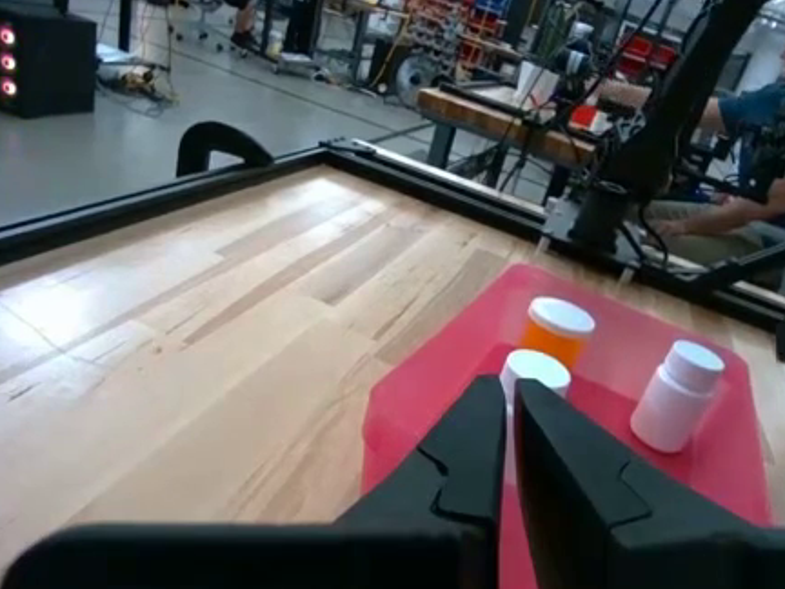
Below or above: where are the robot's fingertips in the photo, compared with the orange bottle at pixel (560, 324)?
below
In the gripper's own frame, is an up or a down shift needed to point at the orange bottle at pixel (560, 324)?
down
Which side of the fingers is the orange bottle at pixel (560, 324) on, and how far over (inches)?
right: 2.1
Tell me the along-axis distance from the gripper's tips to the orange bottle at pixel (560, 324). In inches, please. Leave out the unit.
10.3
